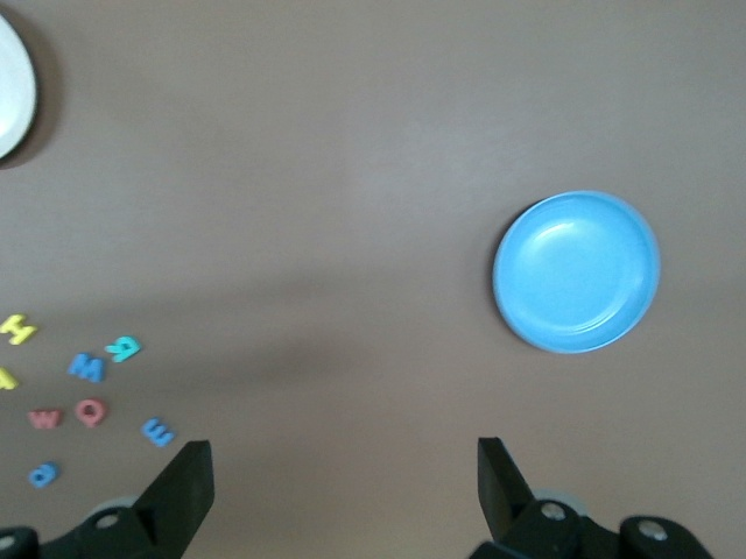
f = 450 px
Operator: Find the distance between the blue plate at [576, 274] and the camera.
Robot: ~0.559 m
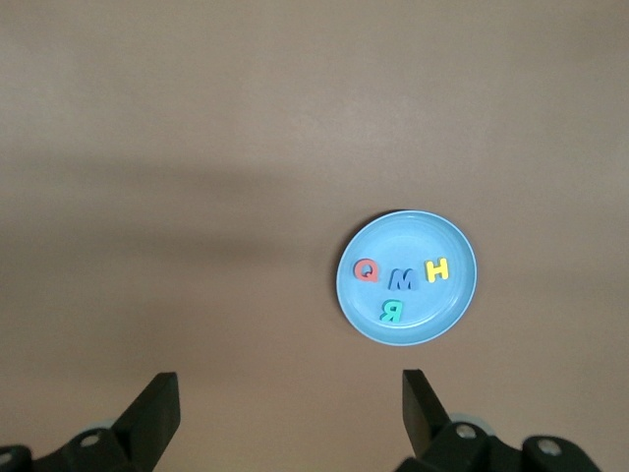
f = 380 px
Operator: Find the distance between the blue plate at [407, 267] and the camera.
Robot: ~0.541 m
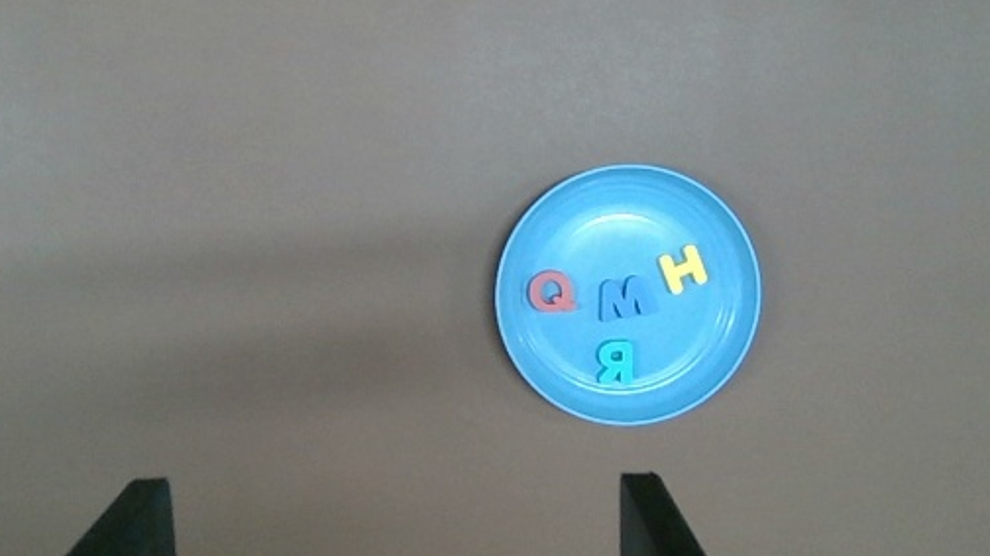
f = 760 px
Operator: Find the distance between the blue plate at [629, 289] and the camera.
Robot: ~0.579 m
